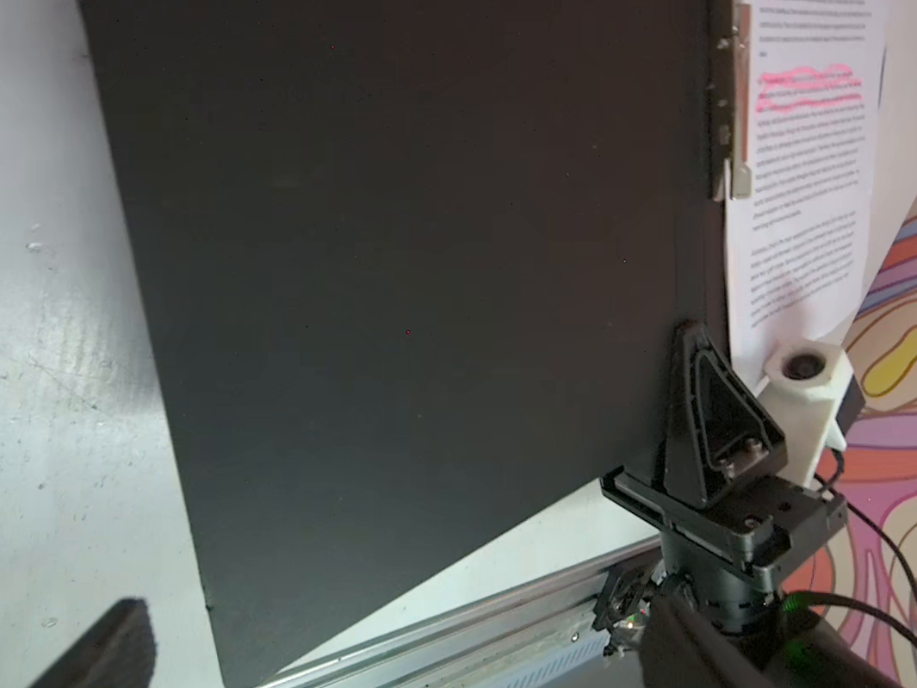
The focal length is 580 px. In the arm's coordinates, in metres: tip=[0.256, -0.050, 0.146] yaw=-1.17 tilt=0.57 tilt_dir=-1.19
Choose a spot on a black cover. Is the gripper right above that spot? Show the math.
Black cover: at (391, 0)
Spot straight below the gripper: (185, 348)
Offset right in the image ≈ 0.076 m
Offset up in the image ≈ 0.086 m
Image right, in the arm's axes = (cos(yaw), sin(yaw)) = (cos(-1.17), sin(-1.17)) = (0.390, -0.921)
Image up, in the arm's axes = (-sin(yaw), cos(yaw)) = (0.921, 0.390)
Move = offset right * image right + offset up * image up = 0.076 * (0.390, -0.921) + 0.086 * (0.921, 0.390) = (0.109, -0.036) m
New position = tip + move = (0.256, -0.050) + (0.109, -0.036) = (0.365, -0.086) m
Length of the move = sqrt(0.109^2 + (-0.036)^2) = 0.115 m
Lined up (within 0.02 m)? 0.115 >= 0.02, so no
